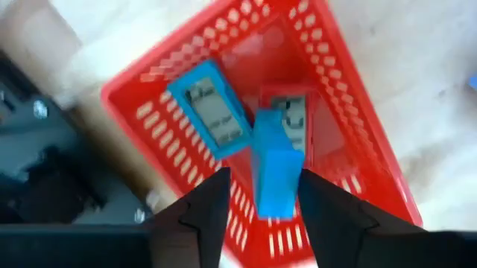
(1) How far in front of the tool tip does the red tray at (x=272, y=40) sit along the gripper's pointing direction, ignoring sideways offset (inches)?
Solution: 2.6in.
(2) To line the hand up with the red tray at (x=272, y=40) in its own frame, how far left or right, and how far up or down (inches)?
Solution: Right by 0.4in, up by 2.4in.
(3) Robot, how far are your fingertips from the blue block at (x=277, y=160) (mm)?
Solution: 18mm.
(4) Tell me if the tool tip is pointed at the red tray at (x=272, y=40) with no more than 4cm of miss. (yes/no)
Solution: No.
